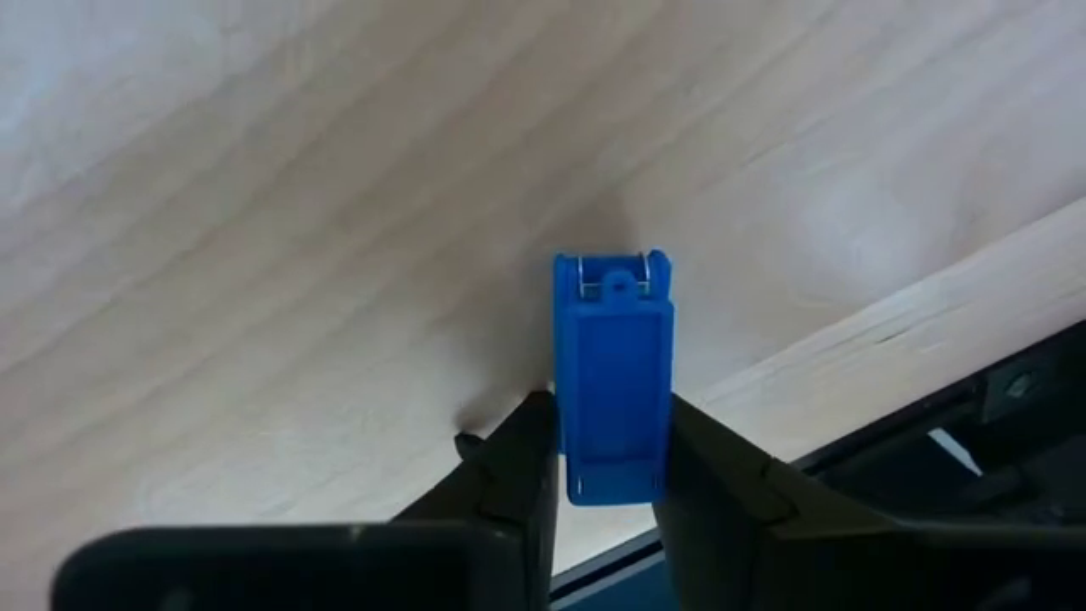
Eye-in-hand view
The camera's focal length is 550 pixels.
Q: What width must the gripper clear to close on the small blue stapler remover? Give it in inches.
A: 0.7 inches.
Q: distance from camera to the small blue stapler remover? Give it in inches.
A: 3.2 inches.
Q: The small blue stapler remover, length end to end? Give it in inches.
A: 1.6 inches.
